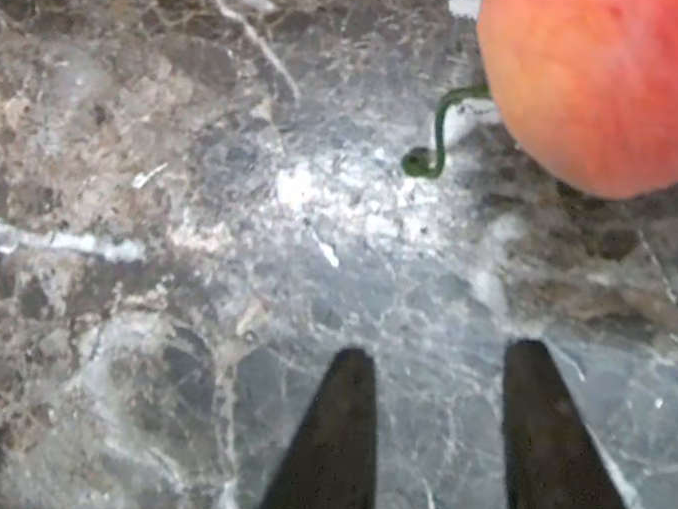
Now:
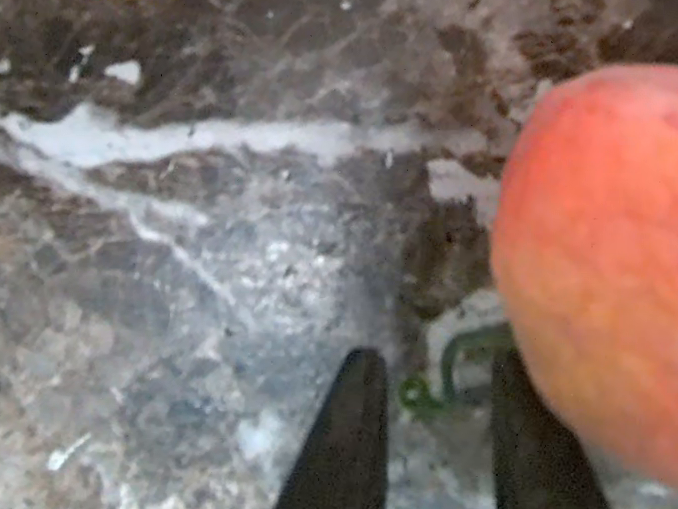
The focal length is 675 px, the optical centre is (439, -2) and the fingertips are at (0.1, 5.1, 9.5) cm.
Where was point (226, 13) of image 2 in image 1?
out of view
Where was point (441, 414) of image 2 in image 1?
[434, 188]
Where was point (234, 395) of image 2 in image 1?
[277, 150]
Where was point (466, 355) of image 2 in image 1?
[460, 143]
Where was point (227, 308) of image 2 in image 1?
[280, 79]
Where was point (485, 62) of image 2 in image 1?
out of view
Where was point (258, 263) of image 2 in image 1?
[308, 47]
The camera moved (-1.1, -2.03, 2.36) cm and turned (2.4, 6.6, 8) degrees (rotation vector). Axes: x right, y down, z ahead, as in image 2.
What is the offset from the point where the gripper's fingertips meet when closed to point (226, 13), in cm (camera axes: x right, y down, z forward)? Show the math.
In image 1: out of view, so can't triangulate
Depth by eye ≈ 10.5 cm
Right of the camera = (x - centre x) × depth / focal length = (226 - 439) × 10.5 / 675 = -3.3 cm
Down from the camera = (y - centre y) × depth / focal length = (13 - (-2)) × 10.5 / 675 = 0.2 cm
From the fingertips = (right, down, depth) - fingertips = (-3.3, 0.2, 10.5) - (0.1, 5.1, 9.5) = (-3.4, -4.9, 1.0) cm
Between the fingers? no
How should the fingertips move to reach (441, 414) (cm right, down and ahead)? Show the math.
In image 1: (434, 188)
Lens distortion: small
With the camera's turn undone = (434, 188) rotated by (-2.4, -6.6, -8) degrees = (385, 224)
Parallax in y = 224 - 414 = -190 px
Pixels from centre = 224 - (-2) = 226 px
Depth = (focal length × move down - pixels from centre × move ahead) / parallax = (675 × (-2.03) - 226 × 2.36) / (-190) = (-1370.25 - 533.36) / (-190) = -1903.61 / (-190) = 10.0 cm
Right of the camera ≈ 0.0 cm
Down from the camera ≈ 5.8 cm
From the fingertips = (right, down, depth) - fingertips = (0.0, 5.8, 10.0) - (0.1, 5.1, 9.5) = (-0.1, 0.7, 0.5) cm
Between the fingers? yes
